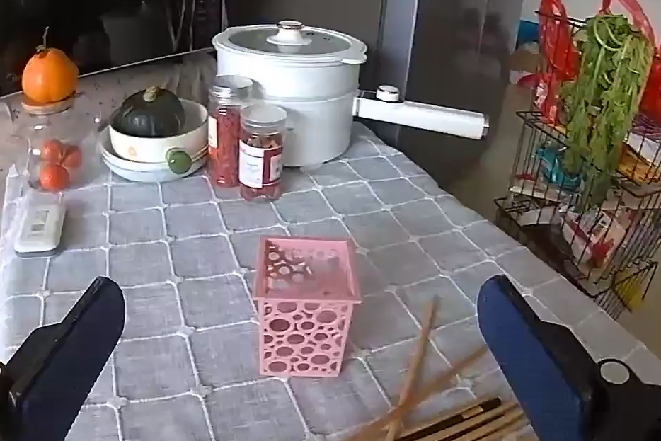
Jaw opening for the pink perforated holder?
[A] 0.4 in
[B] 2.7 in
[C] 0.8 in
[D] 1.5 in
B
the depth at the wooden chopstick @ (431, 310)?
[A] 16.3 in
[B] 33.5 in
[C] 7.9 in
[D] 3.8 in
A
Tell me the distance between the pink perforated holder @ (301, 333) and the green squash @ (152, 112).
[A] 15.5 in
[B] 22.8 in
A
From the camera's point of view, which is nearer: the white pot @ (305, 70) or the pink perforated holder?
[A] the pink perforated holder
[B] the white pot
A
